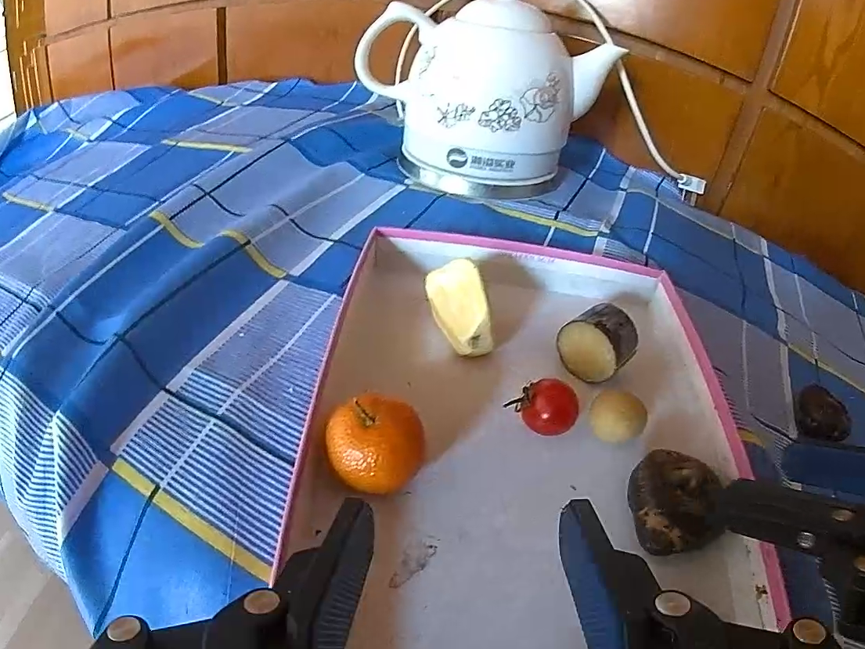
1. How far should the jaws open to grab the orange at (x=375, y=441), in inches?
Somewhere near 1.5in.
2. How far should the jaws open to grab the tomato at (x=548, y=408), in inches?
Somewhere near 1.1in.
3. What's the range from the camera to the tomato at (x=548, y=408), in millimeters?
Around 207mm.
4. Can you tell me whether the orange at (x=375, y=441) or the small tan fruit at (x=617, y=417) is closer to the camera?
Pretty sure it's the orange.
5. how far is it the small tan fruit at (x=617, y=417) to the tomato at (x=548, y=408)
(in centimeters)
Approximately 3.4cm.
